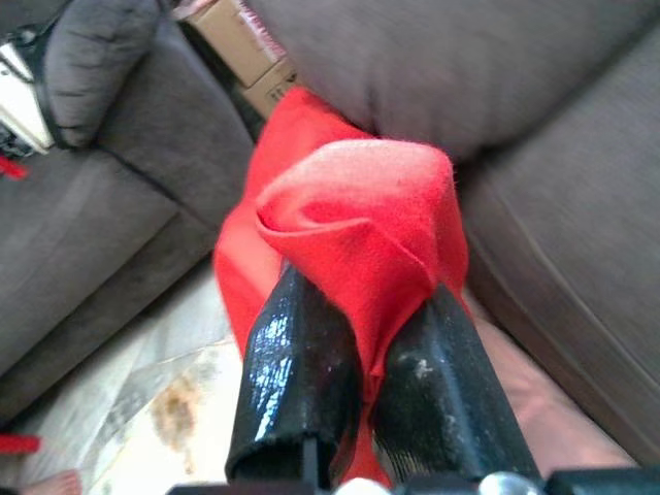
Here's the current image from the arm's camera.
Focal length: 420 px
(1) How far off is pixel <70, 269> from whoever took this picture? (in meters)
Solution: About 0.847 m from the camera.
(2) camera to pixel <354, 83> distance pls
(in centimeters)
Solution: Approximately 21.0 cm.
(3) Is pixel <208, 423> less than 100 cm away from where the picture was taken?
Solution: Yes.
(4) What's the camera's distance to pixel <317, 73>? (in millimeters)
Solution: Estimated at 224 mm.
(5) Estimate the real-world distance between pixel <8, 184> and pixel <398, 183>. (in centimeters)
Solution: They're about 106.1 cm apart.
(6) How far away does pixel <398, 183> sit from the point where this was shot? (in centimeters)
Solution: I'd say 6.2 cm.
